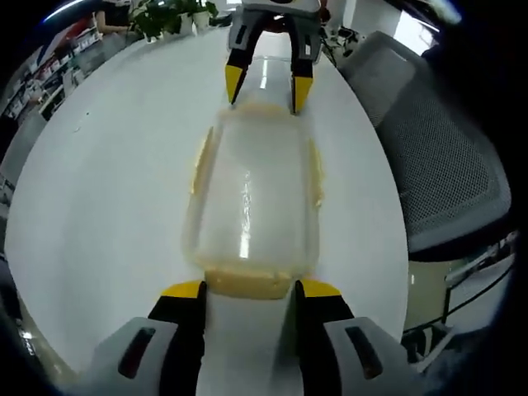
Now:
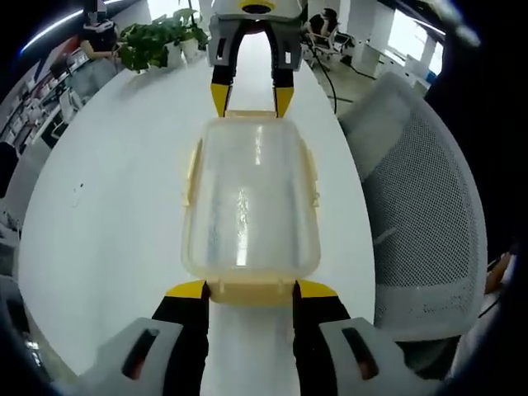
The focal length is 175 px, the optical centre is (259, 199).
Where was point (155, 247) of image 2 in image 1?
[158, 128]
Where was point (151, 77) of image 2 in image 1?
[162, 43]
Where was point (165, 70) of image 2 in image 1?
[177, 36]
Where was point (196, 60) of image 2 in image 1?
[207, 31]
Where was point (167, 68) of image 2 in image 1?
[179, 34]
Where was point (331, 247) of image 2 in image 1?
[341, 133]
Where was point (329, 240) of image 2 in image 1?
[338, 128]
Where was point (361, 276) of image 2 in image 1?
[377, 166]
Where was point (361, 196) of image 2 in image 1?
[362, 110]
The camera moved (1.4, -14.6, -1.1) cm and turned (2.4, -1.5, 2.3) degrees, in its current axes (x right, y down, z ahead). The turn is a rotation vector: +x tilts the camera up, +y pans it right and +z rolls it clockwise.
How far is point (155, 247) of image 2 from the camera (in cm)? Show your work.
In image 1: (158, 128)
Lens distortion: too large to triangulate
Estimated depth ≈ 20.8 cm
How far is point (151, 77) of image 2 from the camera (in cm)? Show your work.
In image 1: (162, 43)
Lens distortion: too large to triangulate
Estimated depth ≈ 48.5 cm
